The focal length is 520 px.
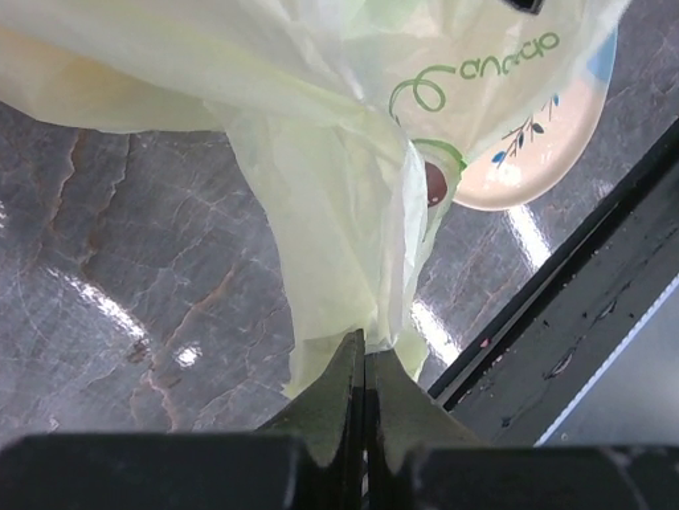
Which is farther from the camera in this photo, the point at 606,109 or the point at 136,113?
the point at 606,109

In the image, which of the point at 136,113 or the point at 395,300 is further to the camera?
the point at 136,113

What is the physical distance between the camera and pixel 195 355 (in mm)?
307

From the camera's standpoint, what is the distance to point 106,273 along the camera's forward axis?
275 mm

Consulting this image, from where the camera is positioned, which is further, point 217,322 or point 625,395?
point 625,395

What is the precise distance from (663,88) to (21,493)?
53.7 cm

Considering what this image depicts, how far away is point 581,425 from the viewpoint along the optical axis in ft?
1.66

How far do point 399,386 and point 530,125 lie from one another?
32.0 cm

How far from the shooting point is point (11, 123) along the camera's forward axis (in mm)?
243

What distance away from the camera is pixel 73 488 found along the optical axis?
3.2cm

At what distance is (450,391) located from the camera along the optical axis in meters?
0.42

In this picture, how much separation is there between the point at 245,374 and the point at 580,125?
1.010 feet

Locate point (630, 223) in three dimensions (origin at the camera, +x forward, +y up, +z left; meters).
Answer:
(0.465, 0.030, -0.270)

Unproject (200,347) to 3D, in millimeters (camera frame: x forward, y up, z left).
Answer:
(307, -55, 81)

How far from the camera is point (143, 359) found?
0.29 m

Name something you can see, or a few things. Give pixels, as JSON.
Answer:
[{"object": "bag", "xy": [339, 196]}]

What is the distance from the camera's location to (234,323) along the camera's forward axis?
1.029 feet

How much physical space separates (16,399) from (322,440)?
0.26 meters
